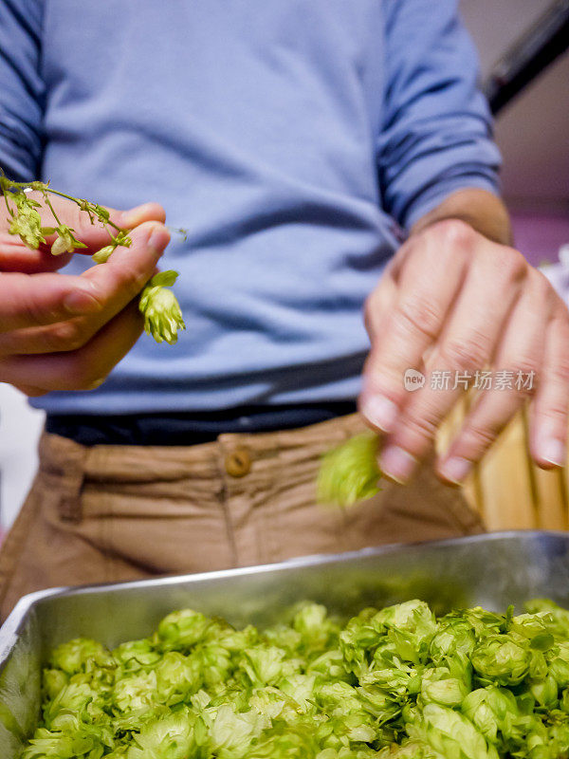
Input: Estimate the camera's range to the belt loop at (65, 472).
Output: 53.2 cm.
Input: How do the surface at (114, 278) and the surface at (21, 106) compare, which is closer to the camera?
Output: The surface at (114, 278).
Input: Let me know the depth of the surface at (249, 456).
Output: 53.2 cm.
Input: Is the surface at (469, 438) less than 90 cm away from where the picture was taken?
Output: Yep.
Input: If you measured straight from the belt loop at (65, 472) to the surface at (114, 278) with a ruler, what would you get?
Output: 24.3 cm.
